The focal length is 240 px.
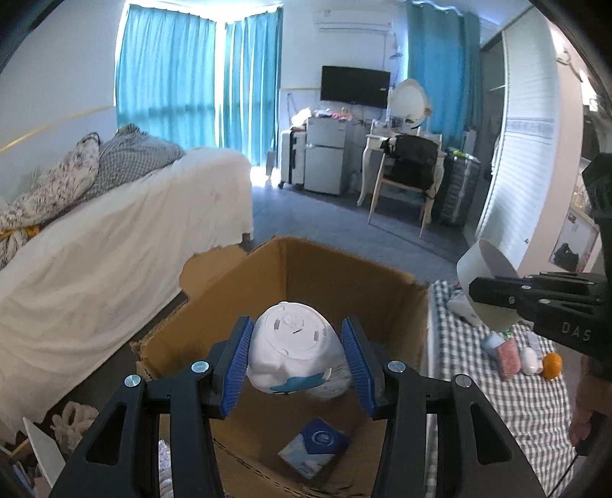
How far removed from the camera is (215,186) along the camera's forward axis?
107.3 centimetres

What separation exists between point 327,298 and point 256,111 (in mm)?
3015

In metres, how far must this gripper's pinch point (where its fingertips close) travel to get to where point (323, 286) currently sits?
0.25

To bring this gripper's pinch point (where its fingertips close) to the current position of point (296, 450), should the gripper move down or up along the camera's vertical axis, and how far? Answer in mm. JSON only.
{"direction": "down", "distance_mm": 185}

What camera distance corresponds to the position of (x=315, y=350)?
0.10 m

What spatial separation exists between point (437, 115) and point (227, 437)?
2.69 m

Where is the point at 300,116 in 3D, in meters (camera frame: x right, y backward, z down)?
(0.041, -2.187, -1.564)

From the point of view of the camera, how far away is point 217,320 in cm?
28.4

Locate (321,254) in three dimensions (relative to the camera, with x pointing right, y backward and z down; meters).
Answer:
(0.036, -0.349, -0.012)

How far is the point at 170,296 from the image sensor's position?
3.122 feet

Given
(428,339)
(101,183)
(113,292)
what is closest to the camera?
(428,339)

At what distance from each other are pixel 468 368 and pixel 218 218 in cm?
118.6

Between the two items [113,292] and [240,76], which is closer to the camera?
[113,292]

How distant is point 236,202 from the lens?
1.26m

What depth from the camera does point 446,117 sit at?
1.67 m

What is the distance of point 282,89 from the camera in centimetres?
225.8

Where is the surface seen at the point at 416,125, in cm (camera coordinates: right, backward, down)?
(117.8, -181.6, -134.3)

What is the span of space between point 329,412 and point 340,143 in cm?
224.4

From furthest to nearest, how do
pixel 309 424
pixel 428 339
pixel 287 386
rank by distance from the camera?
pixel 428 339 > pixel 309 424 > pixel 287 386

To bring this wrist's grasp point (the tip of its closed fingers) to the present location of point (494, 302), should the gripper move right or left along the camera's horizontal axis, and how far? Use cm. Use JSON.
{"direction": "right", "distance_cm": 13.7}

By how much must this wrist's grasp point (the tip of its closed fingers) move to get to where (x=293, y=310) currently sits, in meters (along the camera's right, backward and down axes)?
(-0.001, 0.013, -0.011)

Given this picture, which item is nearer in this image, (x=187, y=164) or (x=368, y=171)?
(x=187, y=164)

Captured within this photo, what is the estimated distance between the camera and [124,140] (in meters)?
0.91

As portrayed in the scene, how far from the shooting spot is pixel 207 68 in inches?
84.24

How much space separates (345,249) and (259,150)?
2090mm

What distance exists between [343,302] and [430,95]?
247.1 cm

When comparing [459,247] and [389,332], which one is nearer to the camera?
[389,332]
